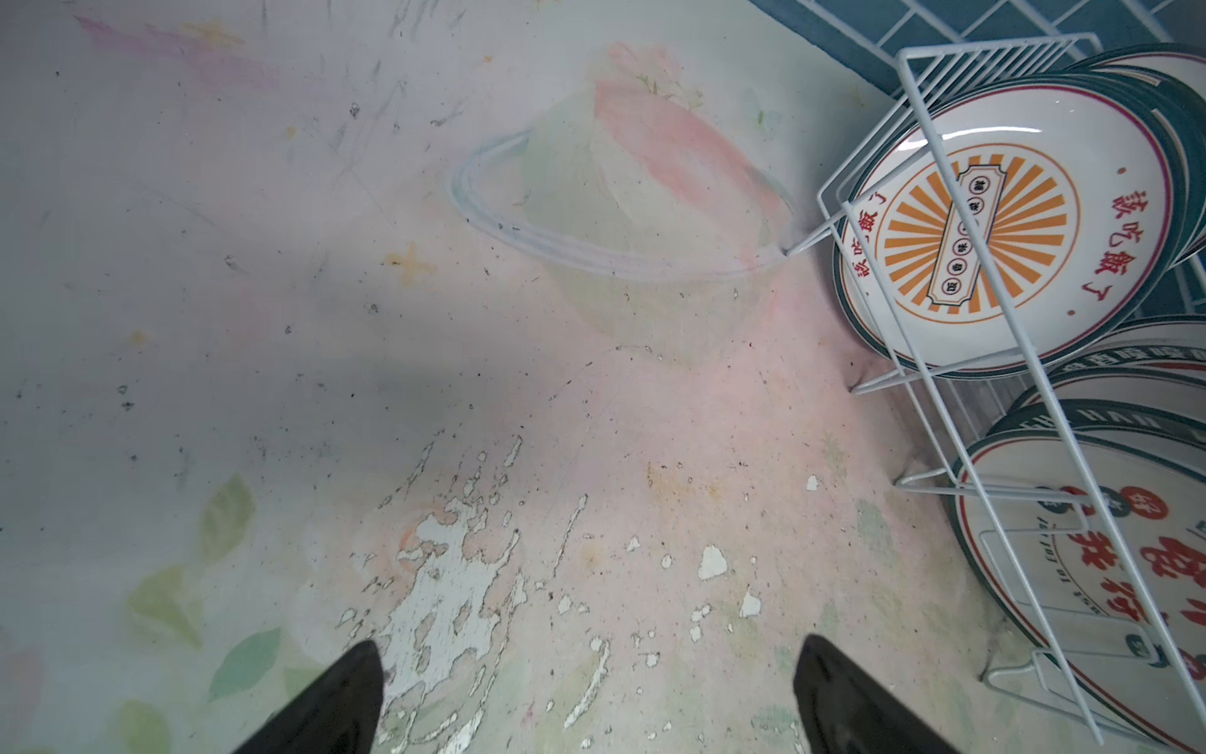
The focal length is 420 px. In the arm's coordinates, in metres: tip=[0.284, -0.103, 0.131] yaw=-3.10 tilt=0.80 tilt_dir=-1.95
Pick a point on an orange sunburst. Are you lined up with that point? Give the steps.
Orange sunburst: pixel (1044, 215)
Spot straight below the gripper: (481, 587)
Offset right in the image ≈ 0.321 m
Offset up in the image ≈ 0.206 m
Image right, in the arm's axes = (cos(yaw), sin(yaw)) = (cos(-3.10), sin(-3.10)) = (-0.999, -0.042)
Image up, in the arm's axes = (-sin(yaw), cos(yaw)) = (0.042, -0.999)
Move = offset right * image right + offset up * image up = 0.321 * (-0.999, -0.042) + 0.206 * (0.042, -0.999) = (-0.312, -0.219) m
Goal = tip + move = (0.284, -0.103) + (-0.312, -0.219) = (-0.028, -0.322) m
Length of the move = sqrt((-0.312)^2 + (-0.219)^2) = 0.381 m
Lined up (within 0.02 m)? 0.381 >= 0.02, so no
